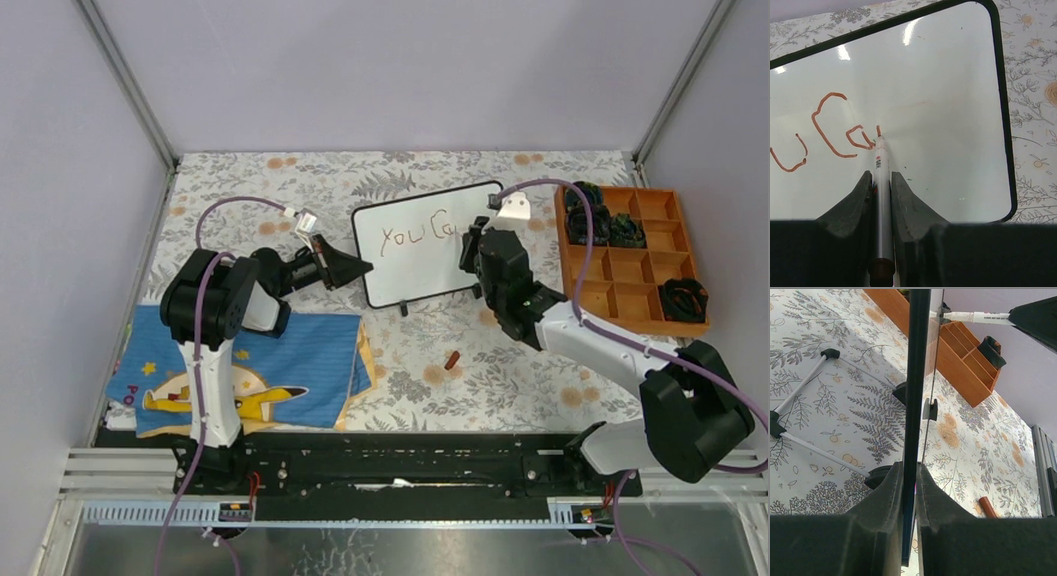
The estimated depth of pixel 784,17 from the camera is 50.6 cm.
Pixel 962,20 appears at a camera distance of 17.5 cm.
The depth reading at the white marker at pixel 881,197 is 11.7 cm.
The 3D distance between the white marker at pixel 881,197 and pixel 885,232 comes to 2.6 cm.
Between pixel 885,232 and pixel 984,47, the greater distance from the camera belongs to pixel 984,47.
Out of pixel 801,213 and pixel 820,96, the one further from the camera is pixel 801,213.
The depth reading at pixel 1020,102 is 35.4 cm.
